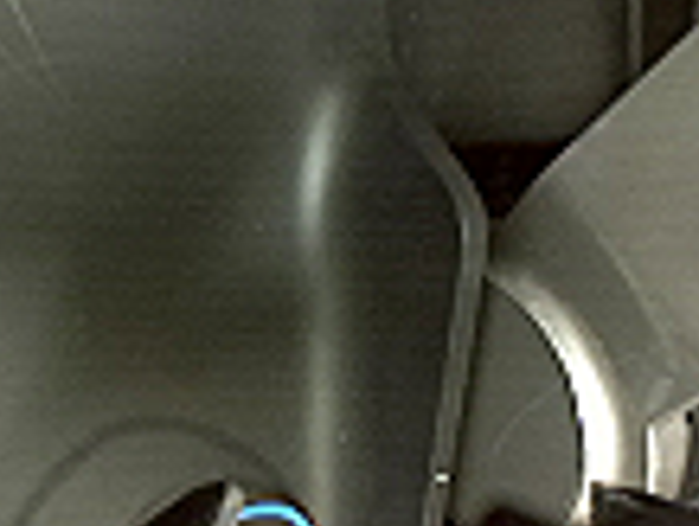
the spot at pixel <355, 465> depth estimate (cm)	21.4
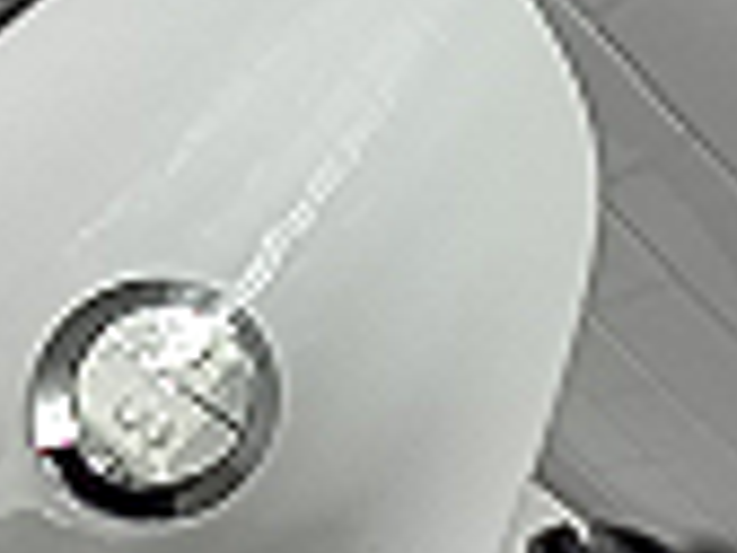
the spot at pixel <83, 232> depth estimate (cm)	20.1
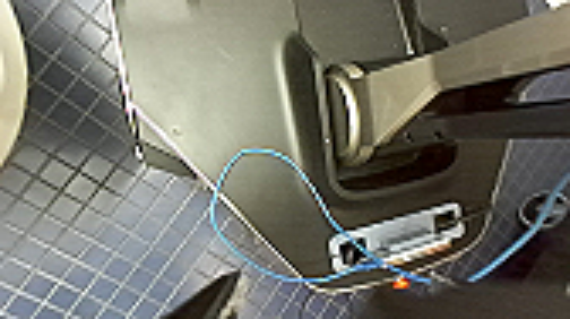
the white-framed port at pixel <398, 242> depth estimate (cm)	43.1
